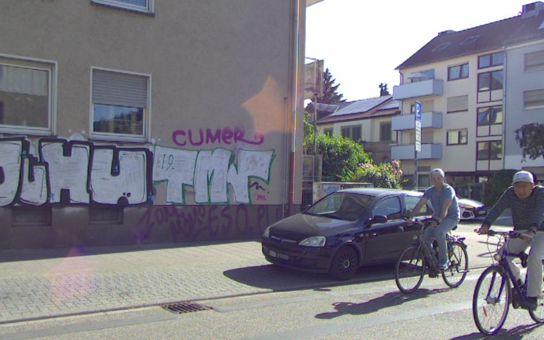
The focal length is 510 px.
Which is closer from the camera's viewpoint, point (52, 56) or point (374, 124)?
point (52, 56)

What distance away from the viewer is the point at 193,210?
1190 cm

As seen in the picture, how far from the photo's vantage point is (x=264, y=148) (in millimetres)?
13166

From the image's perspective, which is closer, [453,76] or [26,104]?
[26,104]

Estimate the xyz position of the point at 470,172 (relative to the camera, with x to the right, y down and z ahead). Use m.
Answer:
(16.49, 0.23, 46.27)

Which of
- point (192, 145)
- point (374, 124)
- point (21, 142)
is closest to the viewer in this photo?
point (21, 142)

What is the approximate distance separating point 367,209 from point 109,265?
4465mm

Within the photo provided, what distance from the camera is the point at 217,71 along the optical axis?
1225 cm

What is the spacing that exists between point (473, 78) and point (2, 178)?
43.8 m

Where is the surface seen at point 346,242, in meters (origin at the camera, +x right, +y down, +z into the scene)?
(1.21, 1.17, 8.80)

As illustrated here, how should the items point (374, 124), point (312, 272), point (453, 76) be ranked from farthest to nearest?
point (374, 124) > point (453, 76) > point (312, 272)

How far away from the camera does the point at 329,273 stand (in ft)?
28.3

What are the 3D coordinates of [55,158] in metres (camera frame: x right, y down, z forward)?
(-4.35, -0.24, 9.84)

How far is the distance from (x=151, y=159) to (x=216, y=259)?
2967 millimetres

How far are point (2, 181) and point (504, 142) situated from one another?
41.9 m

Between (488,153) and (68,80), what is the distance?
41.4 meters

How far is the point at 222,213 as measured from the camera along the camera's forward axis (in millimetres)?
12385

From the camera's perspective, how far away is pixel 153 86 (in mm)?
11191

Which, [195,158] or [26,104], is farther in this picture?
[195,158]

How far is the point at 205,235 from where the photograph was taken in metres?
12.1

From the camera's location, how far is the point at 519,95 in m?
43.3

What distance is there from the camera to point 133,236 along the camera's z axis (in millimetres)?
10958

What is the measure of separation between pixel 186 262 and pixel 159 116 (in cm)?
369
